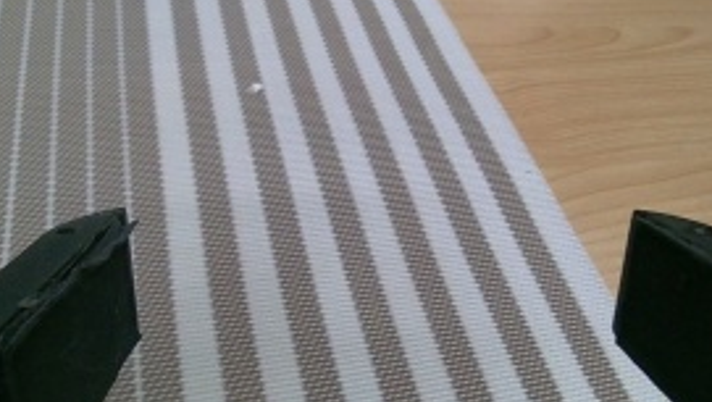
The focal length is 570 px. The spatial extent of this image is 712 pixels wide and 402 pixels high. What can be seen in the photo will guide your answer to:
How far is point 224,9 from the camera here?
10.61 inches

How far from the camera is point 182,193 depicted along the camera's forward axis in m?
0.201

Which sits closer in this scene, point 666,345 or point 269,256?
point 666,345

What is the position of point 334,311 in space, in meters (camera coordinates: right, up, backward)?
(-0.007, -0.036, -0.184)

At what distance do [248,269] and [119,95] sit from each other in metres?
0.094

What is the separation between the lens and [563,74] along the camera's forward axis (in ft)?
0.943

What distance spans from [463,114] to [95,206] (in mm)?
156

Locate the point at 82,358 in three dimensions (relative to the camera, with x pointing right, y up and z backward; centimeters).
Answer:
(-3.6, -2.1, -7.3)

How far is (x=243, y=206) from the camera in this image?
0.662 feet

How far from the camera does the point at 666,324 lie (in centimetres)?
8.6

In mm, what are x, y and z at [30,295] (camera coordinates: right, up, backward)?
(-39, -11, -66)

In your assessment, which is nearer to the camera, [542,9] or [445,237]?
[445,237]

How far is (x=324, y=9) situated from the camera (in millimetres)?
284

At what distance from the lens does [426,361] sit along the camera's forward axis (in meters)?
0.179

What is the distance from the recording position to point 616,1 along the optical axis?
342mm

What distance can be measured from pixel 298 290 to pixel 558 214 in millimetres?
110

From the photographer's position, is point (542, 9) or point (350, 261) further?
point (542, 9)

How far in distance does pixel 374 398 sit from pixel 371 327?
23mm

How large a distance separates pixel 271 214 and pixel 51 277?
0.436ft

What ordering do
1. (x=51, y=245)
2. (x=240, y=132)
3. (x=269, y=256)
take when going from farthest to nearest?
(x=240, y=132)
(x=269, y=256)
(x=51, y=245)

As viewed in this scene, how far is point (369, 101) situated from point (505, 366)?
0.405ft

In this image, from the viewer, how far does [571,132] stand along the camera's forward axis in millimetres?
261

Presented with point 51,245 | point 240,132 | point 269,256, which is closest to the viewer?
point 51,245
